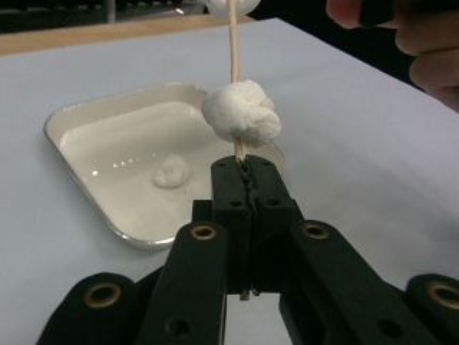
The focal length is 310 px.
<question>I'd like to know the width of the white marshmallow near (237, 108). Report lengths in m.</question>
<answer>Something like 0.030 m.</answer>
